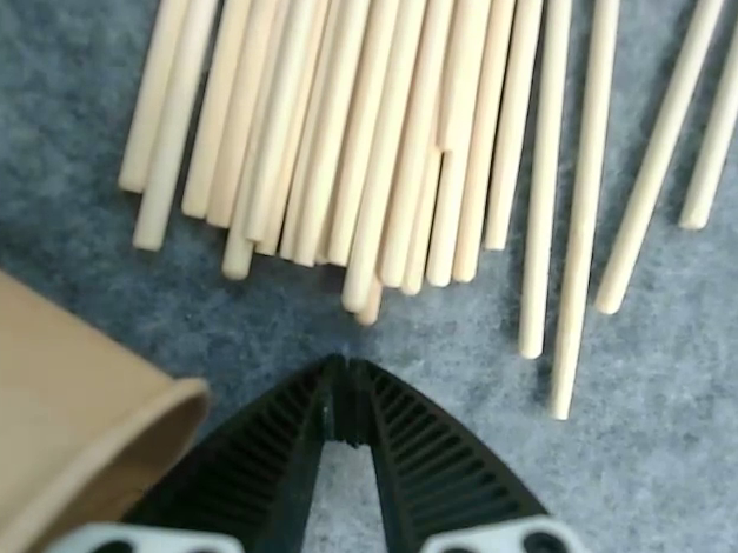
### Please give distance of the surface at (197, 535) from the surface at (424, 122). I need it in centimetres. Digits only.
10.4

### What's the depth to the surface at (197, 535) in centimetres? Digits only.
7.2

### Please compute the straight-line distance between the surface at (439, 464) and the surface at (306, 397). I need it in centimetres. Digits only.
3.5

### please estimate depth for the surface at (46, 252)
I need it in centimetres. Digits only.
13.5

